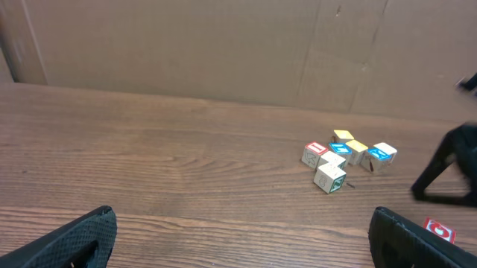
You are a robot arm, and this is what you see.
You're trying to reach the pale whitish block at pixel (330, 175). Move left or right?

Right

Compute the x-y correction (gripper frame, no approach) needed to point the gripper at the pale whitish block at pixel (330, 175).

131 millimetres to the right, 134 millimetres down

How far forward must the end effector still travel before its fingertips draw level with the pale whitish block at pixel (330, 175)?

217 millimetres

